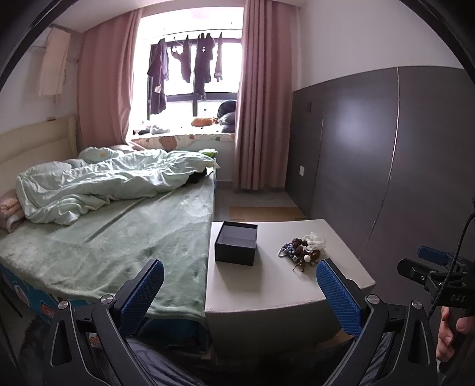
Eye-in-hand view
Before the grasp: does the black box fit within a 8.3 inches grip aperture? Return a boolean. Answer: True
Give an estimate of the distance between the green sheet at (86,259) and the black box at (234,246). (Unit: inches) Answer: Approx. 17.7 inches
